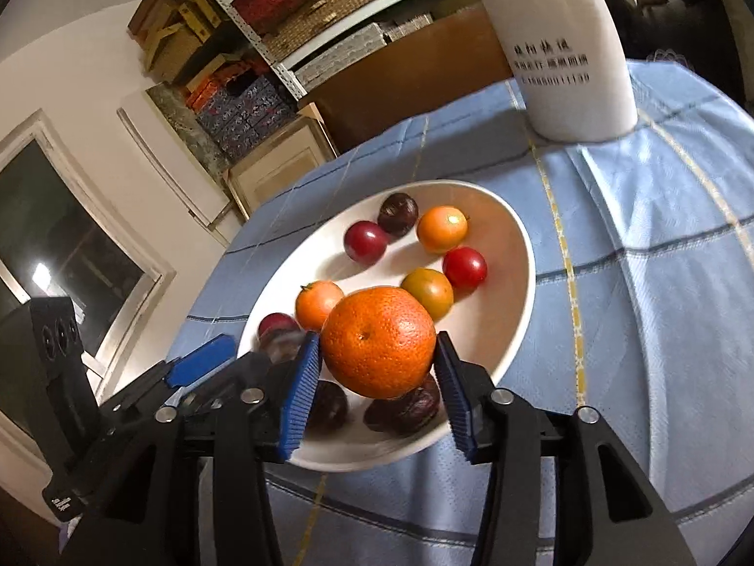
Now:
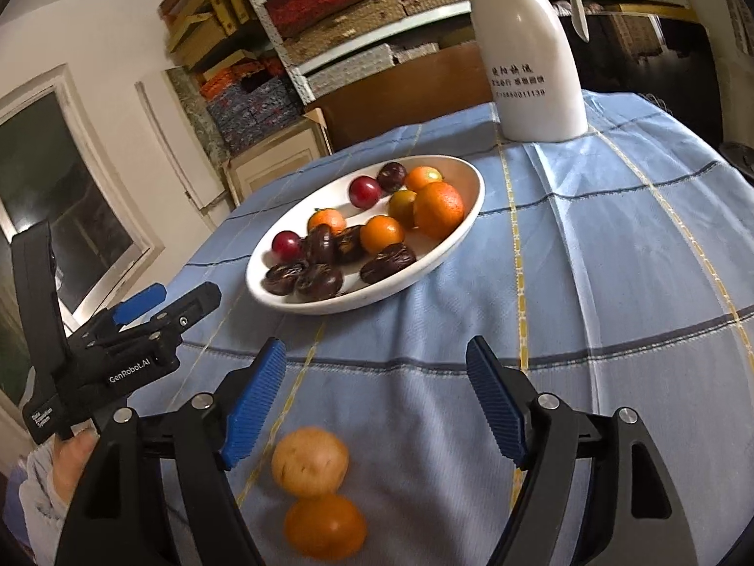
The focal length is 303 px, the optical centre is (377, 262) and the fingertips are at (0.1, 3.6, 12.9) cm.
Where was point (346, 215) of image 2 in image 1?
[347, 271]
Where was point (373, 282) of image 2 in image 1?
[384, 437]
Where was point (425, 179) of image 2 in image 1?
[444, 229]
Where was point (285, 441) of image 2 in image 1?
out of view
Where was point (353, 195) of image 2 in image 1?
[350, 249]
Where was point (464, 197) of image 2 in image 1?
[502, 254]
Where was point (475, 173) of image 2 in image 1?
[512, 215]
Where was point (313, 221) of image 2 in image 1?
[301, 309]
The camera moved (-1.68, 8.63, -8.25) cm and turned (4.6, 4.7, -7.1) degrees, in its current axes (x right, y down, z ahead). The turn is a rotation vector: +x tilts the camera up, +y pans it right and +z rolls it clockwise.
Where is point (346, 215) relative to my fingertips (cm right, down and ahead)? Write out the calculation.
Match in image 1: (347, 271)
Lens distortion: small
Corrected for the turn = (347, 271) rotated by (-4.6, -4.7, 7.1) degrees = (319, 290)
Parallax in y = 290 − 215 = 75 px
Pixels from centre = 290 − 262 = 28 px
Depth = (focal length × move down − pixels from centre × move ahead) ÷ parallax = (303 × 8.63 − 28 × (-8.25)) ÷ 75 = (2614.89 − (-231)) ÷ 75 = 2845.89 ÷ 75 = 37.9 cm
Right of the camera ≈ -4.0 cm
Down from the camera ≈ -6.0 cm
Offset = (right, down, depth) − fingertips = (-4.0, -6.0, 37.9) − (0.1, 3.6, 12.9) = (-4.1, -9.6, 25.0) cm
Would closing now pinch that exact spot? no
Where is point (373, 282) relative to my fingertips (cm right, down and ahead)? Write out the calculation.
Match in image 1: (384, 437)
Lens distortion: large, but it mostly cancels out here
Corrected for the turn = (384, 437) rotated by (-4.6, -4.7, 7.1) degrees = (334, 470)
Parallax in y = 470 − 282 = 188 px
Pixels from centre = 470 − 262 = 208 px
Depth = (focal length × move down − pixels from centre × move ahead) ÷ parallax = (303 × 8.63 − 208 × (-8.25)) ÷ 188 = (2614.89 − (-1716)) ÷ 188 = 4330.89 ÷ 188 = 23.0 cm
Right of the camera = (x − centre x) × depth ÷ focal length = (373 − 377) × 23.0 ÷ 303 = -0.3 cm
Down from the camera = (y − centre y) × depth ÷ focal length = (282 − 262) × 23.0 ÷ 303 = 1.5 cm
Offset = (right, down, depth) − fingertips = (-0.3, 1.5, 23.0) − (0.1, 3.6, 12.9) = (-0.4, -2.1, 10.1) cm
Would closing now pinch that exact spot? no
